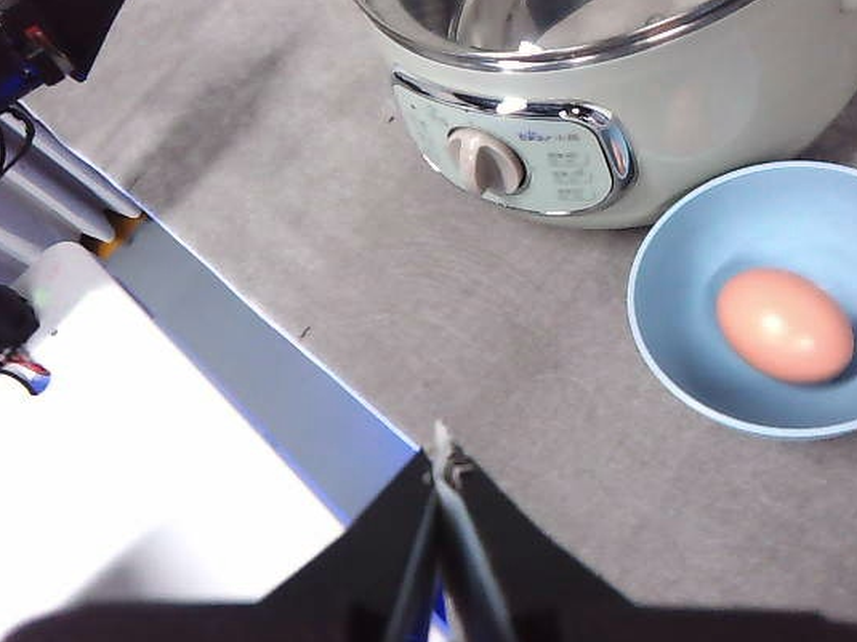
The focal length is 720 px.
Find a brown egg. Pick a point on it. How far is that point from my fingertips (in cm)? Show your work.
Where the fingertips would meet: at (441, 463), depth ≈ 13.4 cm
Brown egg: at (784, 325), depth ≈ 30.1 cm
Forward = object depth - fingertip depth = 30.1 - 13.4 = 16.7 cm
Right of the fingertips ≈ 14.2 cm
Down from the fingertips ≈ -2.5 cm
Distance = √(forward² + right² + down²) = √(16.7² + 14.2² + (-2.5)²) = 22.1 cm
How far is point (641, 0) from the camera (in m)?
0.422
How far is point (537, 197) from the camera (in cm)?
33.7
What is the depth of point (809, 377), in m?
0.302
